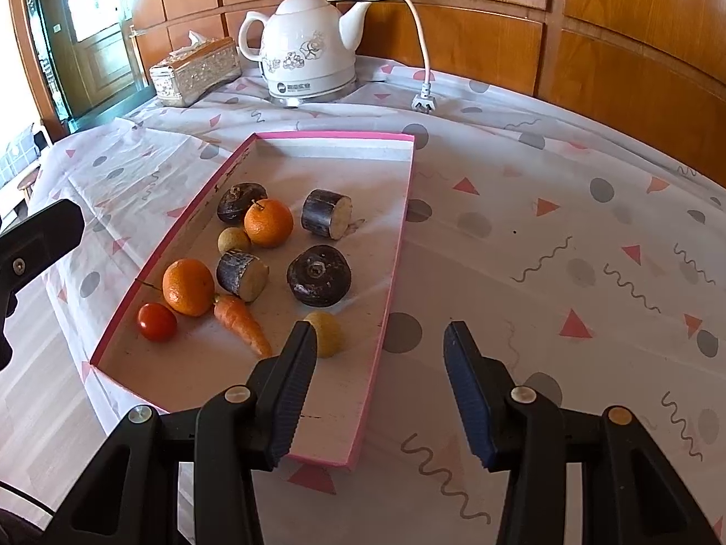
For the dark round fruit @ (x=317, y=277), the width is 1.6 in.
